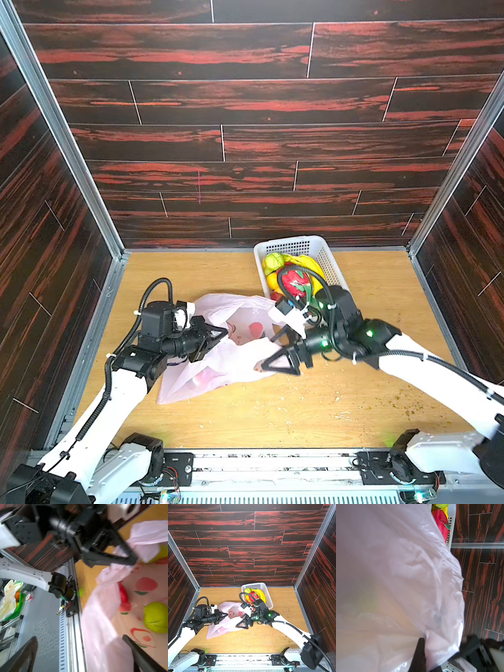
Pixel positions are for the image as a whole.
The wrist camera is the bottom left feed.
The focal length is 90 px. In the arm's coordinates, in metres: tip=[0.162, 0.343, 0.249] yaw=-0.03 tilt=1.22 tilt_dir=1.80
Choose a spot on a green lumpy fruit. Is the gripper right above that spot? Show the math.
Green lumpy fruit: at (163, 619)
Spot straight below the gripper: (129, 656)
Offset right in the image ≈ 0.101 m
Offset up in the image ≈ 0.058 m
Image right, in the arm's axes = (cos(yaw), sin(yaw)) = (cos(-0.03), sin(-0.03)) = (1.000, -0.030)
Image up, in the arm's axes = (-sin(yaw), cos(yaw)) = (0.030, 1.000)
Move = offset right * image right + offset up * image up = 0.101 * (1.000, -0.030) + 0.058 * (0.030, 1.000) = (0.103, 0.055) m
Target = tip + move = (0.162, 0.343) + (0.103, 0.055) = (0.265, 0.398) m
Distance to move = sqrt(0.103^2 + 0.055^2) = 0.117 m
Lined up (within 0.02 m)? 0.117 >= 0.02, so no
